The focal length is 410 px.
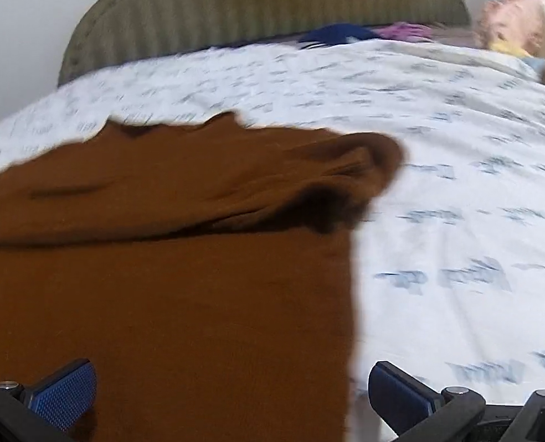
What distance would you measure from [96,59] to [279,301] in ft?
4.347

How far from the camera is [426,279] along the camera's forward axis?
0.679ft

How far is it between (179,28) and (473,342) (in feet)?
4.725

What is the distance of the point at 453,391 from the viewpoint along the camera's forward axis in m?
0.088

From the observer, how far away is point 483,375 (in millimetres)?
150

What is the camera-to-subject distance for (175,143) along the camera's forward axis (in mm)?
412

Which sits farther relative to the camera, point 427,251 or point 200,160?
point 200,160

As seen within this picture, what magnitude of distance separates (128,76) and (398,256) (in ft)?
2.353

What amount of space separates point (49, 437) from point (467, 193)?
290 millimetres

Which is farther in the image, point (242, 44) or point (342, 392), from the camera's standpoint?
point (242, 44)

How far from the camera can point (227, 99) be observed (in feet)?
1.768

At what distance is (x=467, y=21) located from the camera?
2037 millimetres

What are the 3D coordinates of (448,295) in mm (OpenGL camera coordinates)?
(90, -35, -194)

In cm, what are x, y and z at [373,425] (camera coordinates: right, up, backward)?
(3.9, -7.5, -13.8)

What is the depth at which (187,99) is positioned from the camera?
1.856 feet

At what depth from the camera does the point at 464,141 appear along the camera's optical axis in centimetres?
34.3
